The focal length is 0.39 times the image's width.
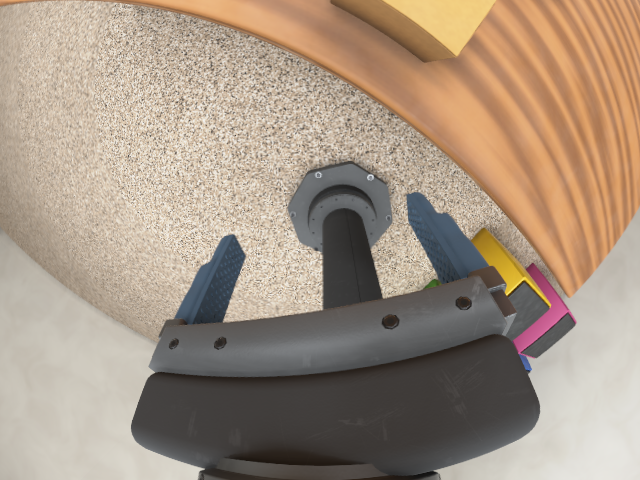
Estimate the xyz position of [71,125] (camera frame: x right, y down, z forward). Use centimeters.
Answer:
(-141.8, -65.4, 78.7)

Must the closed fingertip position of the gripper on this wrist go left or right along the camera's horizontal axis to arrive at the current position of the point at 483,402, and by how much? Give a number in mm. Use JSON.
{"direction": "right", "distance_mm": 33}

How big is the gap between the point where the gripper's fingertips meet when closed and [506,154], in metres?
0.23

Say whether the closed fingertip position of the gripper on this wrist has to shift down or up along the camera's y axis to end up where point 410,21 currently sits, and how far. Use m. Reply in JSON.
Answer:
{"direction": "up", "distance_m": 0.133}

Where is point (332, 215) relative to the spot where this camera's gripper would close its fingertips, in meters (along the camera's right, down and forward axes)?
(0.048, -0.086, 0.790)

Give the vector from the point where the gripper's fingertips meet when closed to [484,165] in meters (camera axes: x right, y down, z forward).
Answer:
(0.179, -0.073, 0.066)

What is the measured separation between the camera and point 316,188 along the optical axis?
3.342 ft

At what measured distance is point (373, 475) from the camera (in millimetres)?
30

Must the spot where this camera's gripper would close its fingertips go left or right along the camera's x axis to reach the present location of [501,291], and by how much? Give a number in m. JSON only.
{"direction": "right", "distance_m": 0.063}

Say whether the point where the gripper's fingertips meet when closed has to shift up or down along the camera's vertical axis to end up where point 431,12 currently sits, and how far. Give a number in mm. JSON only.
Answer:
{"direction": "up", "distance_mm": 138}

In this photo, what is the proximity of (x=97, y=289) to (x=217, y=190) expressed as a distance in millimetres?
1700

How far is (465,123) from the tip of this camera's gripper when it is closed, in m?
0.18

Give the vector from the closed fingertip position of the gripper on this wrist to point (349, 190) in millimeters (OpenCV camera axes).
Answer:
(117, -188, 811)

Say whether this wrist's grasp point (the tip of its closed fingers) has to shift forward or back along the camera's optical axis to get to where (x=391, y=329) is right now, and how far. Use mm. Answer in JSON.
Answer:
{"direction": "back", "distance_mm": 96}

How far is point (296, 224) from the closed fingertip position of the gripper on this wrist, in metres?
0.97

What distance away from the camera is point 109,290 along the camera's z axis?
152.5cm

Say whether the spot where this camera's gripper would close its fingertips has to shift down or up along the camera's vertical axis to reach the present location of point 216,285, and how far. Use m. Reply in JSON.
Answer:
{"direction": "down", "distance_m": 0.032}

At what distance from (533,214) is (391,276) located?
1.14 metres

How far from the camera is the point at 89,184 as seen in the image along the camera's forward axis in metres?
1.00

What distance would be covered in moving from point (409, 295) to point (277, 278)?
1347 millimetres
